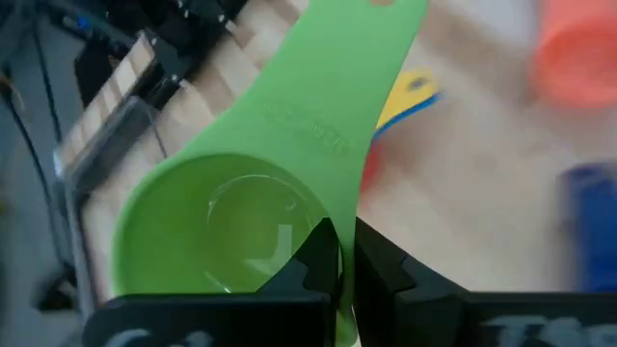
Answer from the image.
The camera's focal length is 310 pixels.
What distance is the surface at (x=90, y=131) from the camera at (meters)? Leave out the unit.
0.59
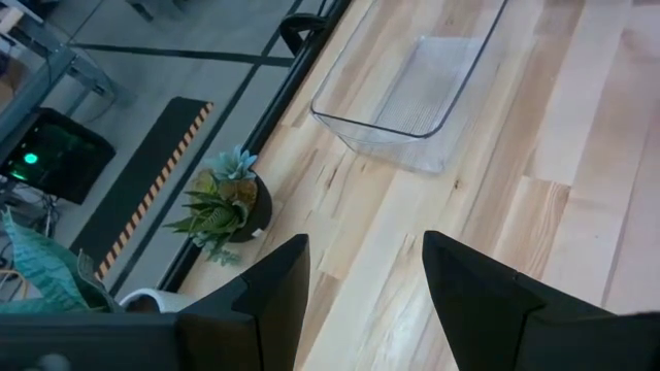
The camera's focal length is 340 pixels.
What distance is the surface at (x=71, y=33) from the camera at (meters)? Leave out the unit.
3.75
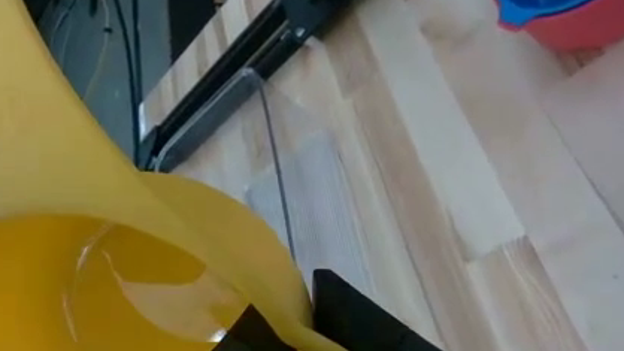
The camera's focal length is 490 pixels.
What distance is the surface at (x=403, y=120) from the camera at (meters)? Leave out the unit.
0.41
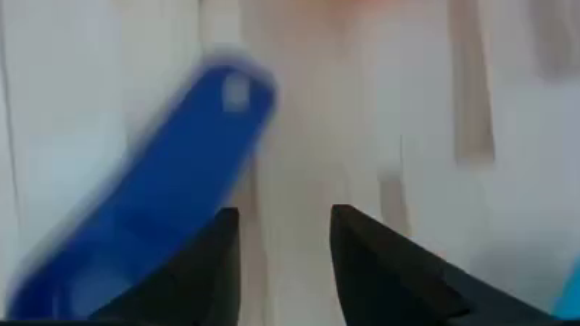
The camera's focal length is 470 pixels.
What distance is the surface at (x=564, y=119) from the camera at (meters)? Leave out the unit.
0.18
